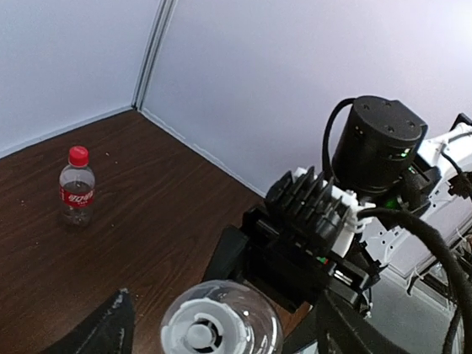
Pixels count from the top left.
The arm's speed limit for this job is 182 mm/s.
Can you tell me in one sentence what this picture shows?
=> A small Coca-Cola bottle stands on a dark wooden table while a black robotic arm or hand with cables reaches in from the right, with a round translucent object in the foreground.
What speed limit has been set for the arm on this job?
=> The arm's speed limit is 182 mm/s.
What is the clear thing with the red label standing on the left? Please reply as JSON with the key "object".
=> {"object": "bottle"}
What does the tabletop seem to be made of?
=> Dark brown wood
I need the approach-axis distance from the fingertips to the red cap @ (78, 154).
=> Projected onto the approach axis, the distance from the fingertips to the red cap @ (78, 154) comes to 11.4 inches.
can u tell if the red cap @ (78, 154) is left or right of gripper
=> The lateral correction needed for the red cap @ (78, 154) is to the left.
